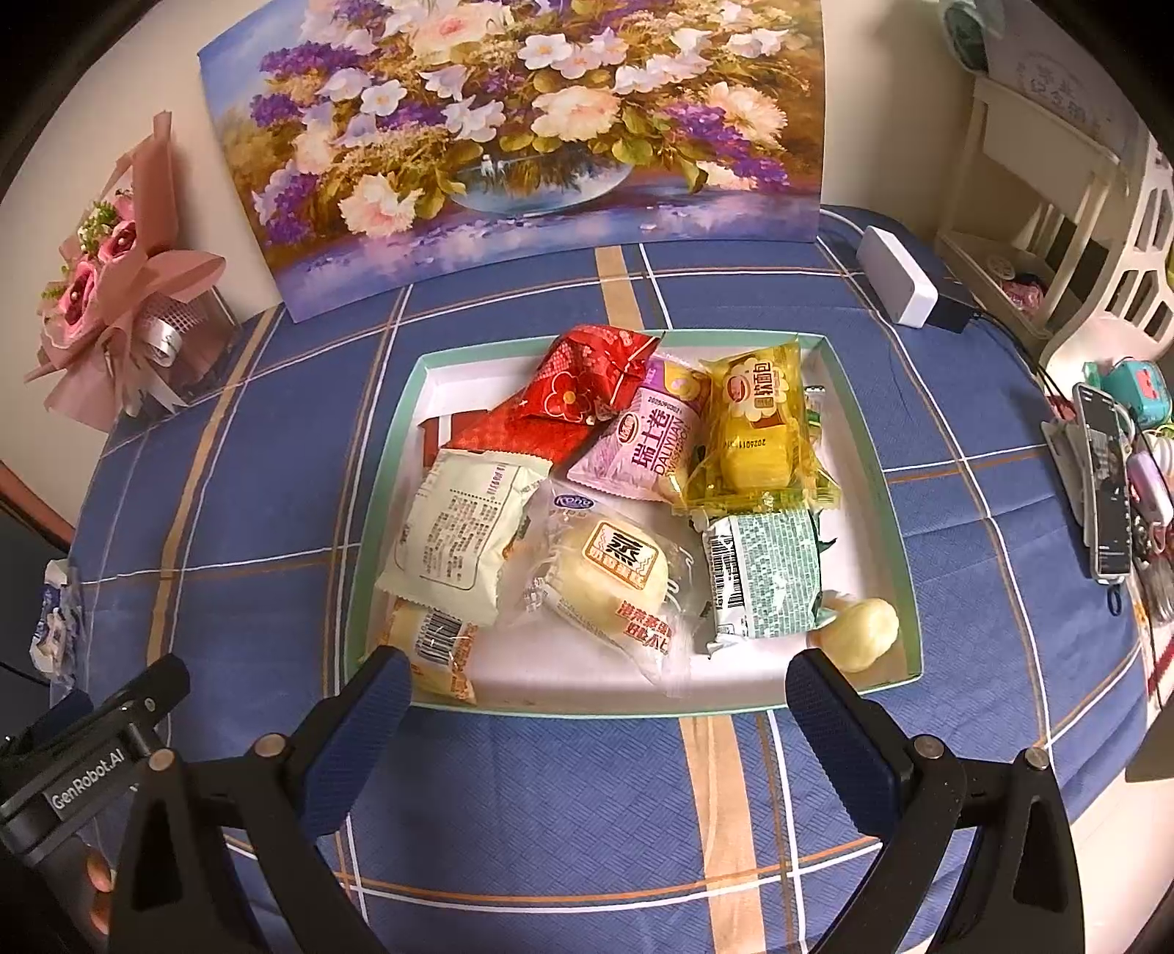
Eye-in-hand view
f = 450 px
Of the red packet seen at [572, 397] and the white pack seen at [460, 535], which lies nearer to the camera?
The white pack.
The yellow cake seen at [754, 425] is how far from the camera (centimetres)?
19.1 centimetres.
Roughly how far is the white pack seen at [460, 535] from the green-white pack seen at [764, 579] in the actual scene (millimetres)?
138 millimetres.
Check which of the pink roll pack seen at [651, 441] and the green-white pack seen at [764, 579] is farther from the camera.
The pink roll pack.
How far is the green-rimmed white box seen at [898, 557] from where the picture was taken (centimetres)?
20.1 centimetres.
